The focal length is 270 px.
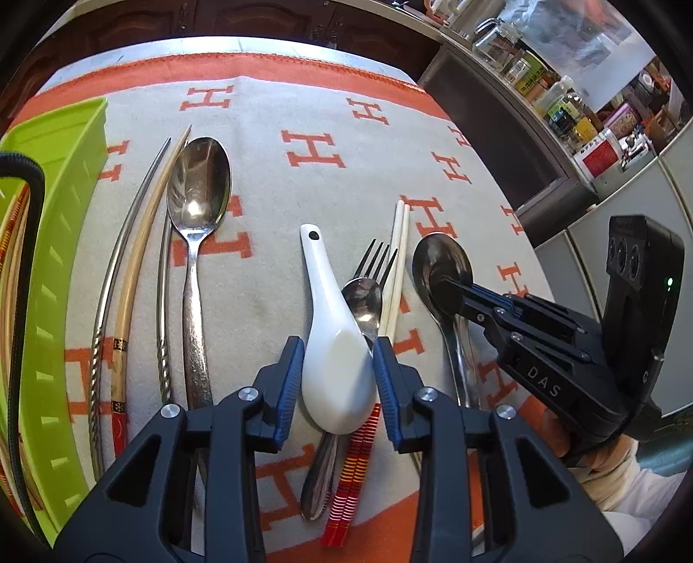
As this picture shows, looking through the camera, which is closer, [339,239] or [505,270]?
[339,239]

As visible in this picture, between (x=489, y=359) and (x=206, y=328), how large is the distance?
0.649 ft

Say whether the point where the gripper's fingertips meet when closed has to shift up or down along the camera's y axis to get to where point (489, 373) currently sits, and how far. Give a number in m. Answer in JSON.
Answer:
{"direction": "down", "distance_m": 0.044}

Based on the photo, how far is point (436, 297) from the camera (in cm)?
17.1

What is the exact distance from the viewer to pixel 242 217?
0.151m

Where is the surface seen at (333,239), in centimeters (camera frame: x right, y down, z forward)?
(-0.4, -2.1, 17.0)

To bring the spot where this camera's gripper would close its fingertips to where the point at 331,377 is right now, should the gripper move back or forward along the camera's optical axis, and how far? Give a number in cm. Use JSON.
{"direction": "back", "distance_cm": 1.9}

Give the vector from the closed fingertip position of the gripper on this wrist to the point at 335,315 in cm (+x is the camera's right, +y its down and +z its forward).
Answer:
(-0.2, -1.4, -0.5)

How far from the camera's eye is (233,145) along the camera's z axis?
0.172 m

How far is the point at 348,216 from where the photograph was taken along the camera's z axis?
0.182 m

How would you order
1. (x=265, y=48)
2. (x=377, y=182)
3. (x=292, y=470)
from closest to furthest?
(x=292, y=470) < (x=377, y=182) < (x=265, y=48)

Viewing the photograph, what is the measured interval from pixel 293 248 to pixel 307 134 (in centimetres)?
11.6

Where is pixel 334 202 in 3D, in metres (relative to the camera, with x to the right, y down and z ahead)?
(-0.004, -0.049, 0.183)

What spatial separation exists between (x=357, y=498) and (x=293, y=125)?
27.1 centimetres

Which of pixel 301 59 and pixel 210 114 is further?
pixel 301 59

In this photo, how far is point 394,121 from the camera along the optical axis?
276mm

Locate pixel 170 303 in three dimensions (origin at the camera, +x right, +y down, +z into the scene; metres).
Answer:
(-0.087, 0.016, 0.116)

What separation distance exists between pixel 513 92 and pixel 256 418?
30.31 inches

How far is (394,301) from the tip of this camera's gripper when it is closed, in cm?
5.2

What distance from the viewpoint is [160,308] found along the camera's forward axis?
11.0 centimetres

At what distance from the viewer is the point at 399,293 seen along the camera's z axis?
170 millimetres

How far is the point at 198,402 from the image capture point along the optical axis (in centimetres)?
10.0

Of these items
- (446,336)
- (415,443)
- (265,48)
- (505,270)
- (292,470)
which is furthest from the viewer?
(265,48)

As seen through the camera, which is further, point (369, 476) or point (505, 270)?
point (505, 270)

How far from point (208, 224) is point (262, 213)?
3.6 centimetres

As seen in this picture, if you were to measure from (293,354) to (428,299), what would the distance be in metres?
0.106

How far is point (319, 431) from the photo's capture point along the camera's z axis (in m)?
0.117
